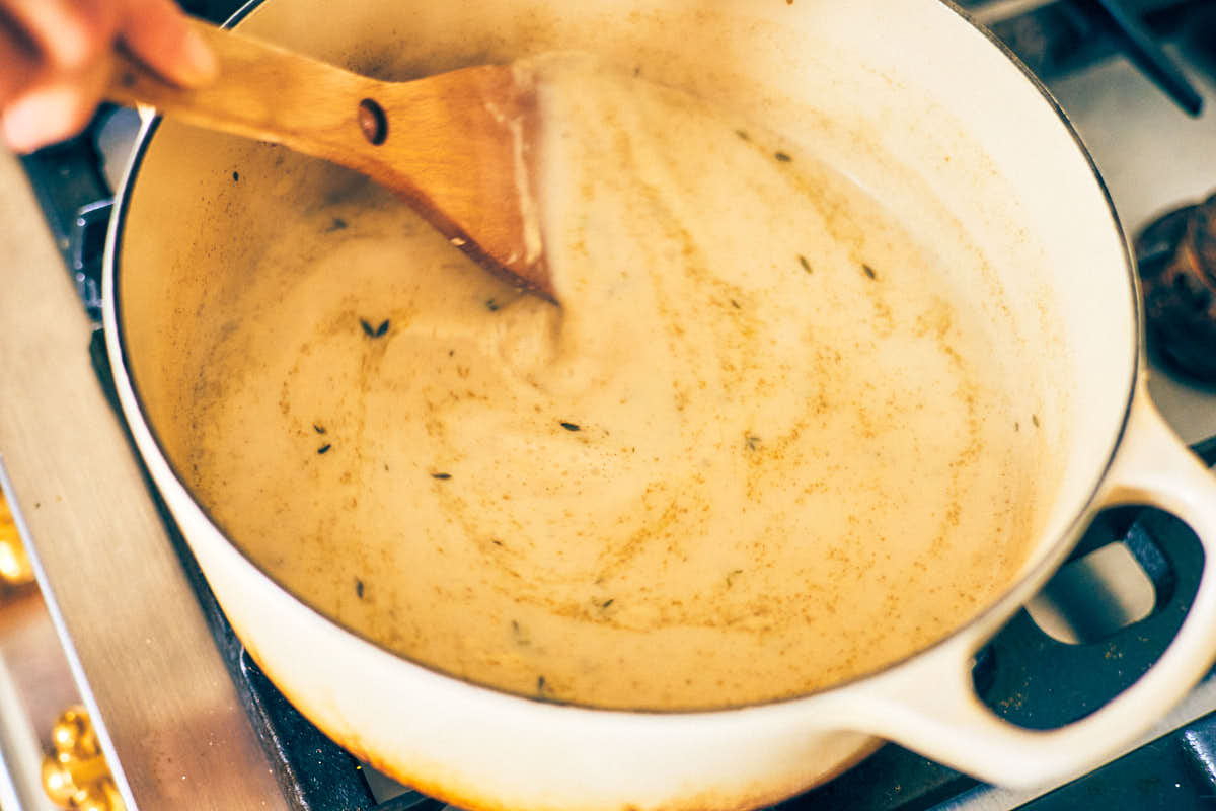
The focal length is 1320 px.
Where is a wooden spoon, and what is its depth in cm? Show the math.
Position in the image: (383, 138)
Opposite edges: (121, 54), (533, 189)
Span in pixels = √((533 - 121)² + (189 - 54)²) = 434 px
True span ≈ 11.6 cm
Depth = focal length · true span / span in pixels = 1320 · 11.6 / 434 = 35.3 cm
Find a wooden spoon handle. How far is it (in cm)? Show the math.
Position in the image: (261, 96)
Opposite edges: (114, 72), (373, 118)
Span in pixels = √((373 - 114)² + (118 - 72)²) = 263 px
True span ≈ 6.1 cm
Depth = focal length · true span / span in pixels = 1320 · 6.1 / 263 = 30.6 cm
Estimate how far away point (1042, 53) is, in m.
0.41
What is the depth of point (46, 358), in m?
0.34
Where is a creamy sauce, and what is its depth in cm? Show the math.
Position in the image: (628, 421)
Opposite edges: (203, 409), (1036, 439)
Span in pixels = √((1036 - 203)² + (439 - 409)²) = 834 px
True span ≈ 23.6 cm
Depth = focal length · true span / span in pixels = 1320 · 23.6 / 834 = 37.4 cm
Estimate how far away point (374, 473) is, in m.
0.36
